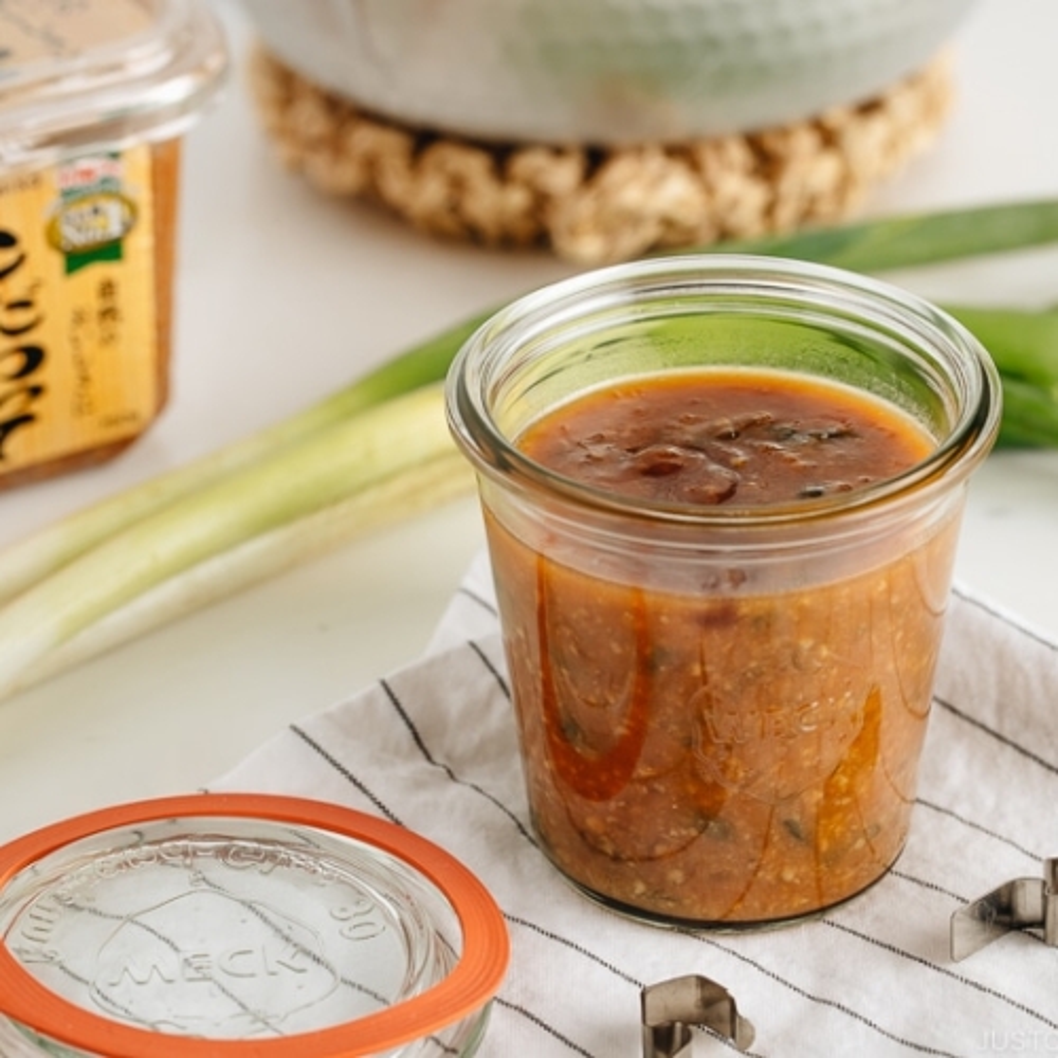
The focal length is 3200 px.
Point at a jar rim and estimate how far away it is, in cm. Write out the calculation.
Location: (705, 282)
Edges: (447, 379), (997, 379)
Span in pixels = 997 - 447 = 550 px
Physical span ≈ 8.9 cm
Distance from the camera = focal length × physical span / span in pixels = 3200 × 8.9 / 550 = 51.8 cm
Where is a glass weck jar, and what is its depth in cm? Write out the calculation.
Location: (716, 585)
Edges: (722, 254), (722, 921)
Span in pixels = 921 - 254 = 667 px
Physical span ≈ 10.6 cm
Distance from the camera = focal length × physical span / span in pixels = 3200 × 10.6 / 667 = 50.9 cm
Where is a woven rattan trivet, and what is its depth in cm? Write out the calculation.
Location: (602, 178)
Edges: (284, 159), (894, 172)
Span in pixels = √((894 - 284)² + (172 - 159)²) = 610 px
Physical span ≈ 14.1 cm
Distance from the camera = focal length × physical span / span in pixels = 3200 × 14.1 / 610 = 74.0 cm
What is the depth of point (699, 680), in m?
0.494
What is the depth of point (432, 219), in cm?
75.8
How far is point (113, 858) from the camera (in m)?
0.522
